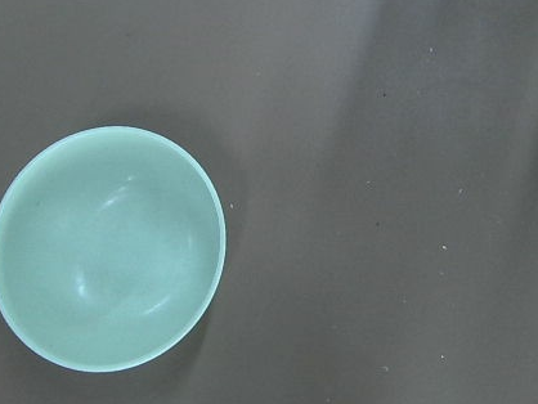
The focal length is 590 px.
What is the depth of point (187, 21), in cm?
41.5
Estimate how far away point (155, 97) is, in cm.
40.4
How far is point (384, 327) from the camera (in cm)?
35.8
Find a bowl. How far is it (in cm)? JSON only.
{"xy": [108, 237], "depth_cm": 37.7}
